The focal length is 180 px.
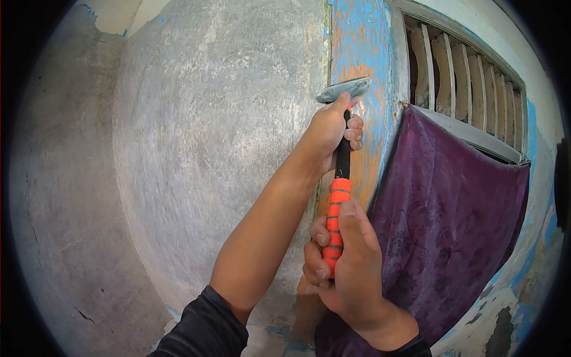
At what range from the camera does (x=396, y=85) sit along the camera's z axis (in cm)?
28.7

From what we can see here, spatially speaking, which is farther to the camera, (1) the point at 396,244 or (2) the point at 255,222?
(1) the point at 396,244

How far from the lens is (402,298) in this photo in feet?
1.223

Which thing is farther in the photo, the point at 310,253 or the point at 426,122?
the point at 426,122

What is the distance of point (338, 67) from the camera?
0.959 ft

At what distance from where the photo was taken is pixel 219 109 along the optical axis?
1.162 feet

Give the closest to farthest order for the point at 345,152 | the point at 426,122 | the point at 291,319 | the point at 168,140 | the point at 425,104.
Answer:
the point at 345,152 < the point at 426,122 < the point at 425,104 < the point at 168,140 < the point at 291,319

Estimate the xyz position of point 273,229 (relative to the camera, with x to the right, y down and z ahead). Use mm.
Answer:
(-21, 56, 228)

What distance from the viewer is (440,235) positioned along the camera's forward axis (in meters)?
0.314

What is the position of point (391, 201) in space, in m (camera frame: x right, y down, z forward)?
(0.197, 0.031, 0.315)

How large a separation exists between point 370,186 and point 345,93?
0.647ft

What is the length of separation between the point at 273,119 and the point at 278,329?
752mm

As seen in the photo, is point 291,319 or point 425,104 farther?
point 291,319

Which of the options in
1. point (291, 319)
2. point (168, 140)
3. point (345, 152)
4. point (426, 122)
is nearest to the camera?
point (345, 152)

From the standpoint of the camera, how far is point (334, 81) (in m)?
0.302

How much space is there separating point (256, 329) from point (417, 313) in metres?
0.643

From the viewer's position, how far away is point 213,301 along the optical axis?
19.7 cm

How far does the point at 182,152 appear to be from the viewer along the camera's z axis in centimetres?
40.0

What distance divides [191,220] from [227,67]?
403mm

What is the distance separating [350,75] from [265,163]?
0.250 metres

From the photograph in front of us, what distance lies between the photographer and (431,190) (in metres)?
0.299

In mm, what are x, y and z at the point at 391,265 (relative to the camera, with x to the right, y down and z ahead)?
(254, 201, 376)

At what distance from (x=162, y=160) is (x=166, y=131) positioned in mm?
85
